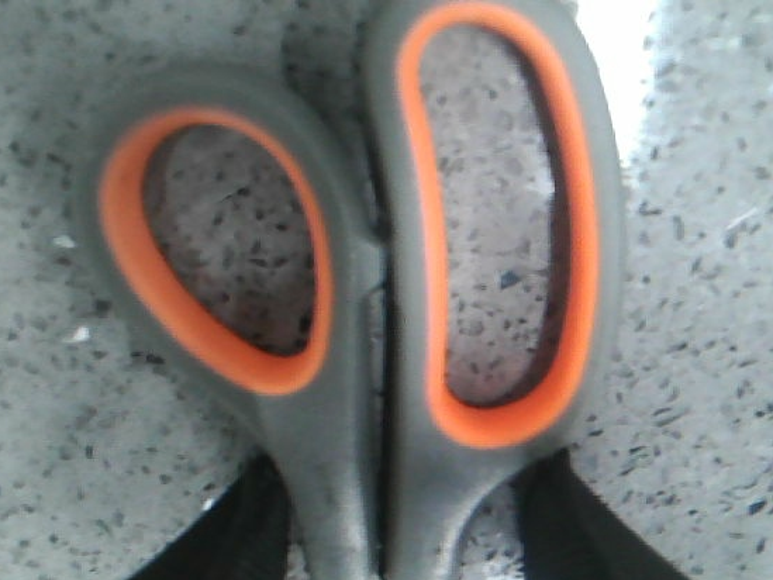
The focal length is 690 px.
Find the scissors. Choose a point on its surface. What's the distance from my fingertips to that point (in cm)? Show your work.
Where the fingertips would meet: pixel (412, 507), depth ≈ 11.6 cm
Scissors: pixel (380, 521), depth ≈ 11.8 cm
Forward = object depth - fingertip depth = 11.8 - 11.6 = 0.2 cm
Right of the fingertips ≈ -0.5 cm
Down from the fingertips ≈ 0.3 cm
Straight-line distance = √(forward² + right² + down²) = √(0.2² + (-0.5)² + 0.3²) = 0.6 cm
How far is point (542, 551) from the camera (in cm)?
10.6
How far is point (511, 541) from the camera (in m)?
0.13
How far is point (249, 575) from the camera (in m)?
0.09
